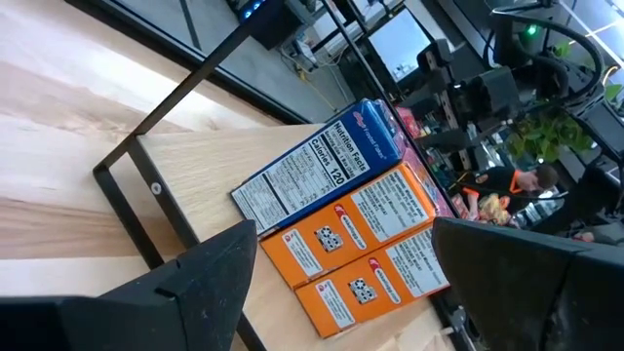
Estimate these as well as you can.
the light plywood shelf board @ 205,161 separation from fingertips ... 0.15 m
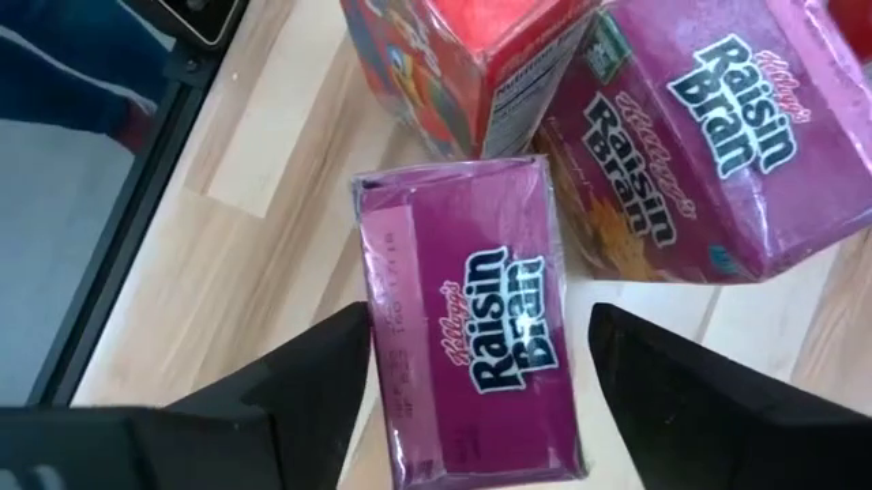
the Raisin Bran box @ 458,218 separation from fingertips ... 0.03 m
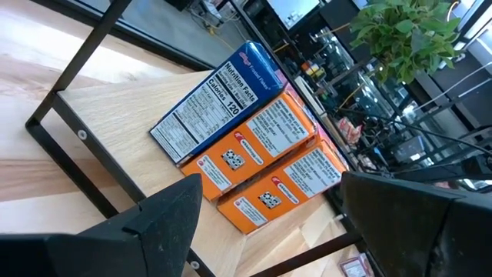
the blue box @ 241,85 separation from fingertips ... 0.09 m
